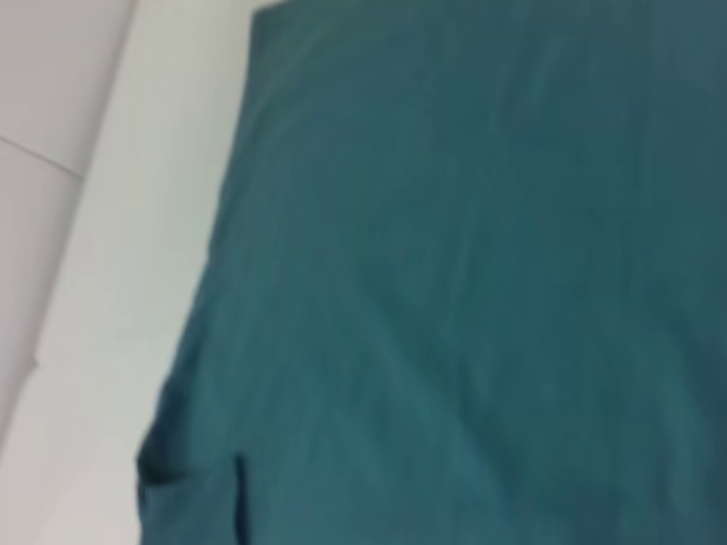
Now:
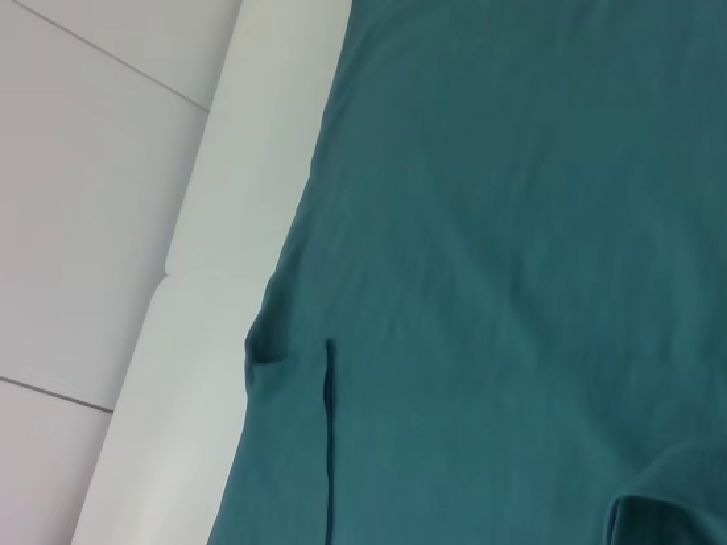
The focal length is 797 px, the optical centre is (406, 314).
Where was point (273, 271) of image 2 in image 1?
[166, 369]
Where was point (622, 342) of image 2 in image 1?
[602, 481]
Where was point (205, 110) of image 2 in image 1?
[79, 177]
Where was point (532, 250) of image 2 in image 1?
[481, 361]
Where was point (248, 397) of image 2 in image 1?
[140, 526]
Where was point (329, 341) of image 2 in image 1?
[238, 456]
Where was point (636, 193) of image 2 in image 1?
[601, 301]
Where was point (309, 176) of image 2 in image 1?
[204, 259]
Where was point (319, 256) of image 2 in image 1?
[222, 353]
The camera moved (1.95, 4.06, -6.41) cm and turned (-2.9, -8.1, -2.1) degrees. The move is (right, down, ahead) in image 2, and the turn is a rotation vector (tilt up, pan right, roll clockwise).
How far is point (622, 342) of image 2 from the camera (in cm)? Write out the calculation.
In image 1: (602, 481)
Lens distortion: small
With the camera's turn undone = (602, 481) rotated by (2.9, 8.1, 2.1) degrees = (718, 455)
Parallax in y = 455 - 342 = 113 px
Pixels from centre = 455 - 314 = 141 px
Depth = (focal length · move down - pixels from centre · move ahead) / parallax = (797 · 4.06 - 141 · (-6.41)) / 113 = (3235.82 - (-903.81)) / 113 = 4139.63 / 113 = 36.6 cm
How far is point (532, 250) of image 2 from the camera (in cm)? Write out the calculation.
In image 1: (481, 361)
Lens distortion: small
With the camera's turn undone = (481, 361) rotated by (2.9, 8.1, 2.1) degrees = (596, 326)
Parallax in y = 326 - 250 = 76 px
Pixels from centre = 326 - 314 = 12 px
Depth = (focal length · move down - pixels from centre · move ahead) / parallax = (797 · 4.06 - 12 · (-6.41)) / 76 = (3235.82 - (-76.92)) / 76 = 3312.74 / 76 = 43.6 cm
